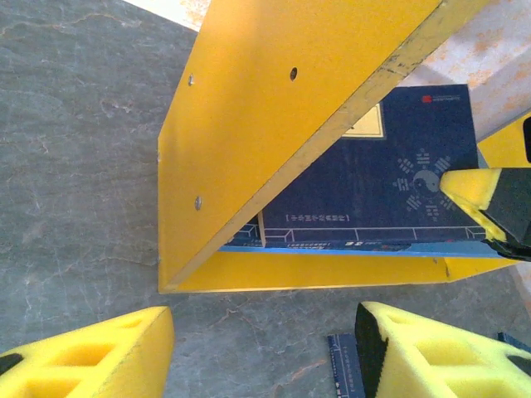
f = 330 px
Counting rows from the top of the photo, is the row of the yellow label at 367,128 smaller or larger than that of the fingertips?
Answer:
The row number is smaller for the yellow label at 367,128.
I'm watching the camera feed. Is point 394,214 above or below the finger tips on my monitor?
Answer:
In the picture, point 394,214 is above the finger tips.
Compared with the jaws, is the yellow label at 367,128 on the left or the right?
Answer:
That's right.
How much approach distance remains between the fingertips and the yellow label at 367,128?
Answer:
0.198 m ahead.
